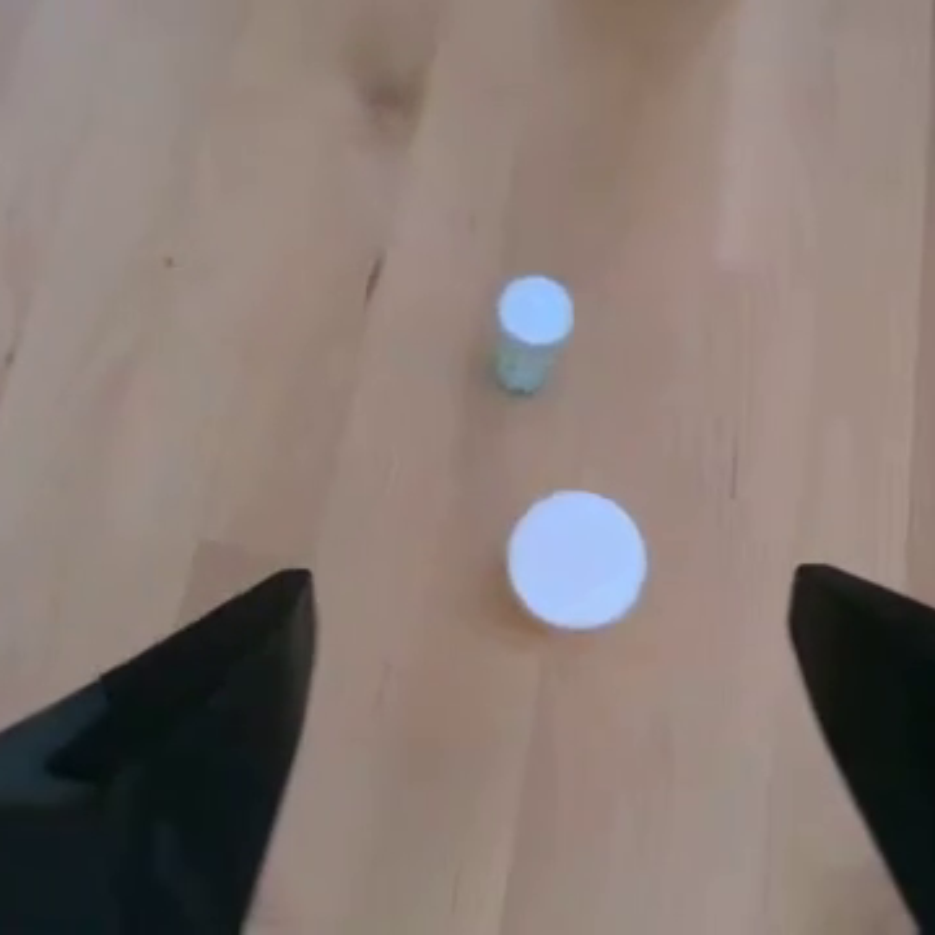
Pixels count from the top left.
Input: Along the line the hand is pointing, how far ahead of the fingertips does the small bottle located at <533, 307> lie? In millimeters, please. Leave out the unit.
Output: 203
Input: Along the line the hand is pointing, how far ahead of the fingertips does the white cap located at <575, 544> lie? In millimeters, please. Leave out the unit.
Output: 151
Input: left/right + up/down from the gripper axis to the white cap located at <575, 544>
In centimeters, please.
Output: right: 1.8; down: 6.6
